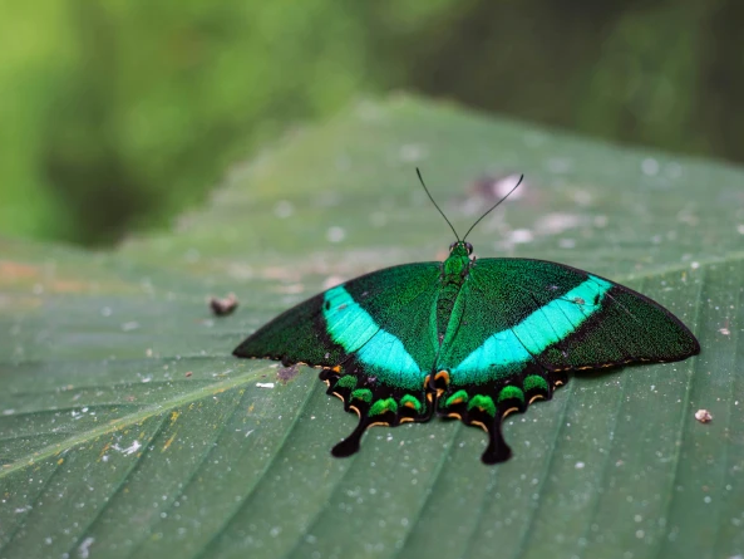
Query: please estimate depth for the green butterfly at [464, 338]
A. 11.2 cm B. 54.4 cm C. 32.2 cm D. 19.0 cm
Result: D
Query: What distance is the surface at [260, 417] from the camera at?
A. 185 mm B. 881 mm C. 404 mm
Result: A
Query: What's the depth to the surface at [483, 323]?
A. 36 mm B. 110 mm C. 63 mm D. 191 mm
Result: D
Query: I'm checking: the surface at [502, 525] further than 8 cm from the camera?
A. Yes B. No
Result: A
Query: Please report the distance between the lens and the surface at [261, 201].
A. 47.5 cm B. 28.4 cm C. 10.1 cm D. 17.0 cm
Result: B
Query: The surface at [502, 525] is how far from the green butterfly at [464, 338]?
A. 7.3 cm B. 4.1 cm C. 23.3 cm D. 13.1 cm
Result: B
